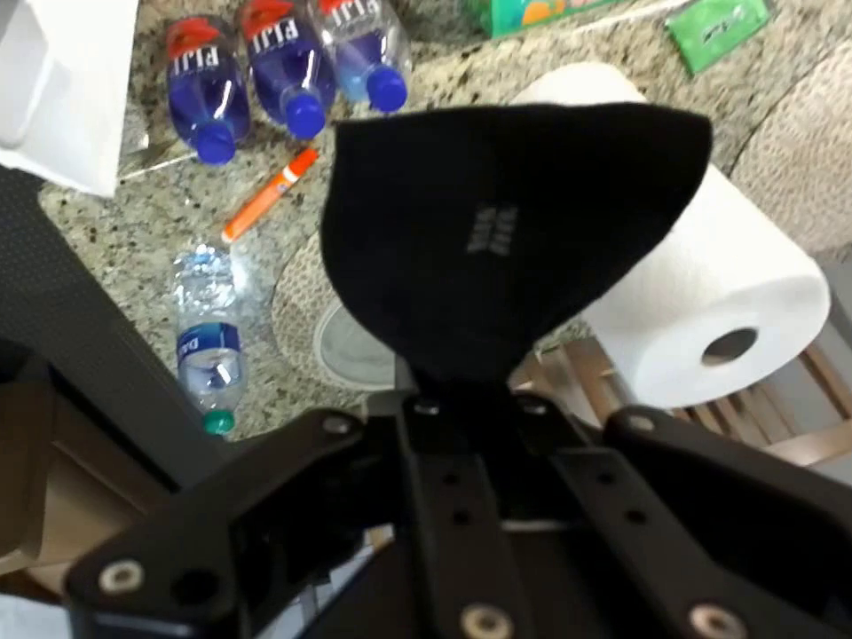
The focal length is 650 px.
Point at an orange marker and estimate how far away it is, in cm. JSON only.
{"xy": [269, 195], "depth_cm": 59.6}
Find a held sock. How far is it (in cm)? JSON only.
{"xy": [504, 232], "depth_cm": 11.4}
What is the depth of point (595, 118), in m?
0.101
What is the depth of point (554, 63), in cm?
57.6
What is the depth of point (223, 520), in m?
0.094
